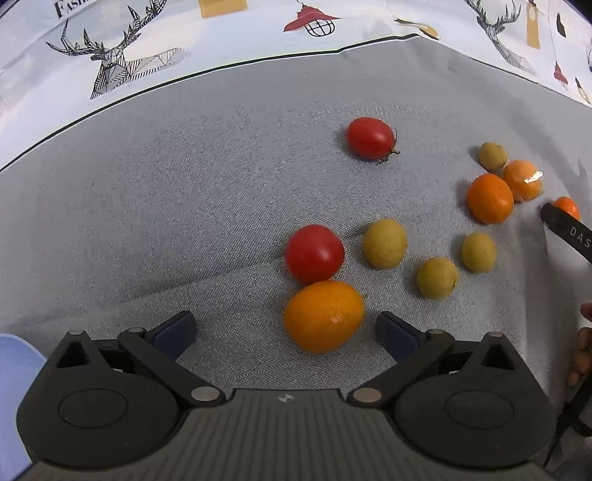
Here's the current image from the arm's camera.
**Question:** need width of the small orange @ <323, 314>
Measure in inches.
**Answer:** Best guess: 1.5 in.

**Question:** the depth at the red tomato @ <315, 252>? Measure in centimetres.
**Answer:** Maybe 13.6 cm.

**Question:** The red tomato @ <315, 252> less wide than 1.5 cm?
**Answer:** No

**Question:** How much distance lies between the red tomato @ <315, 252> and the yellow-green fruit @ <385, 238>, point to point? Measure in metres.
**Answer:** Close to 0.040 m.

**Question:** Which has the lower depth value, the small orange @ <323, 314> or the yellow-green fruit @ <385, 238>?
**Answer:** It looks like the small orange is nearer.

